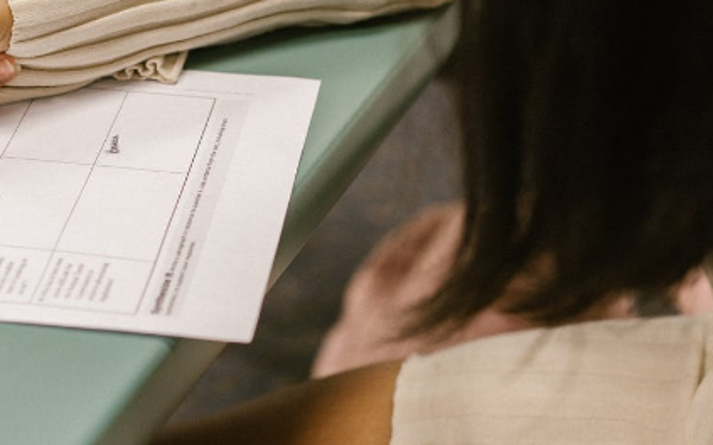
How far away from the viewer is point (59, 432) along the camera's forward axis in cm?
40

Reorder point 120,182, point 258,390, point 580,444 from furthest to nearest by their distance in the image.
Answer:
point 258,390 → point 580,444 → point 120,182

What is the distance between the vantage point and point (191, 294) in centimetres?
46

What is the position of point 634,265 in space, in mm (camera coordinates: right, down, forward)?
(95, 15, 427)

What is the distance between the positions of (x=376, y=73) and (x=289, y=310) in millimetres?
846

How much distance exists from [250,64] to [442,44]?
0.37 ft

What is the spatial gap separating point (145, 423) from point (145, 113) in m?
0.18

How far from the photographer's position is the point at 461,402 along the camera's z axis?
655 mm

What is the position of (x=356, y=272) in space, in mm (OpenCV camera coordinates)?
(-2, 61, 1467)

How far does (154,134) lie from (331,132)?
0.08 m

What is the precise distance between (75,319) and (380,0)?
0.27 metres

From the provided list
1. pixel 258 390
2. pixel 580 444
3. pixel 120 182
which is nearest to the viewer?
pixel 120 182

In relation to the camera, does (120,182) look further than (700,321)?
No

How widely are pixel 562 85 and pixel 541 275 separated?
10 centimetres

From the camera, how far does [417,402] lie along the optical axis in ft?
2.17

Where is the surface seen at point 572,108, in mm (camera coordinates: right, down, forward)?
(69, -37, 400)

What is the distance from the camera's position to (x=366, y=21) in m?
0.64

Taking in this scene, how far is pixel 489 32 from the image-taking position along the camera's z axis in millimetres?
419

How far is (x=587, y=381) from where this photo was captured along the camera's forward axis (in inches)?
26.0

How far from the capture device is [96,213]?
0.50 metres

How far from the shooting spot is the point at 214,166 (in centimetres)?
53

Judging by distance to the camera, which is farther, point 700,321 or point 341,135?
point 700,321
